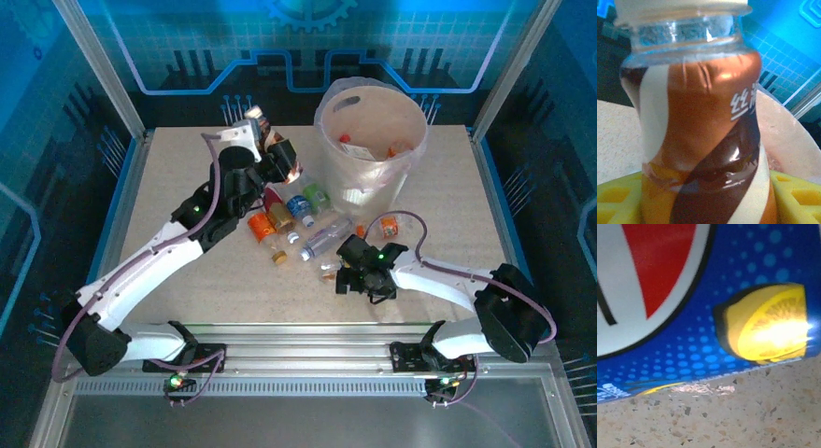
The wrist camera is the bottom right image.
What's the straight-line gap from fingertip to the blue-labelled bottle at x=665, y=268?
~6.9 centimetres
